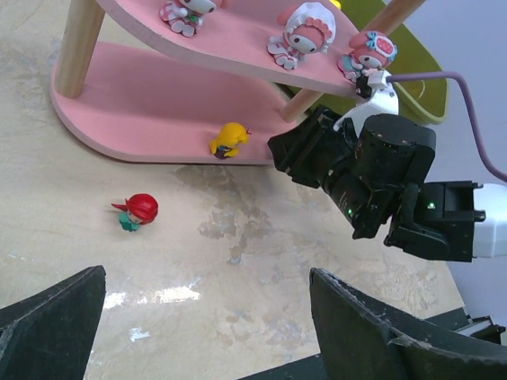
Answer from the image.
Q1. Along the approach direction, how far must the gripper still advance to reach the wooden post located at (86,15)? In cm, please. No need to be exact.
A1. 26

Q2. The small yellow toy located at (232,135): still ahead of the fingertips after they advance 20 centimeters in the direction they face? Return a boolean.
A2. true

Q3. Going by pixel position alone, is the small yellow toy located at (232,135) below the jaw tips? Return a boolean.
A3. false

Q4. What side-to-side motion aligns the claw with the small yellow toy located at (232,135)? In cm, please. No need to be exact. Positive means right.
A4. 2

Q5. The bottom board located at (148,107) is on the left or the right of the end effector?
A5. left

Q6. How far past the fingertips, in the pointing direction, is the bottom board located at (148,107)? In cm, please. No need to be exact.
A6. 33

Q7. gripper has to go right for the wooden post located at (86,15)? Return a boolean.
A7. false

